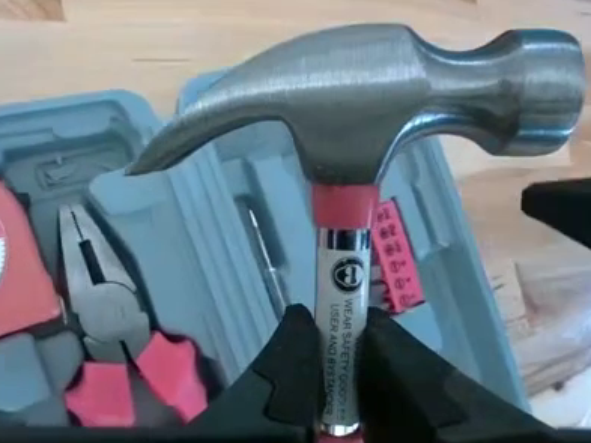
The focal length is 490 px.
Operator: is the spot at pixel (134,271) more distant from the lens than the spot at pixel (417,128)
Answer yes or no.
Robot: yes
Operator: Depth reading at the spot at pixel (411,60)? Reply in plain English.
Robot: Somewhere near 79 mm.
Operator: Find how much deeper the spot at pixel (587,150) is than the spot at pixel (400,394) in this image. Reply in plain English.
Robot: The gap is 294 mm.
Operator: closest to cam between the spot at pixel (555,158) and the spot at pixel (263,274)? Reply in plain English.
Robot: It's the spot at pixel (263,274).
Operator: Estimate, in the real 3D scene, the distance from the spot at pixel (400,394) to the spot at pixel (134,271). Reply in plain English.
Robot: They're about 127 mm apart.
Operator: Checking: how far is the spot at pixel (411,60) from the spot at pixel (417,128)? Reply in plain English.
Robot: Close to 11 mm.
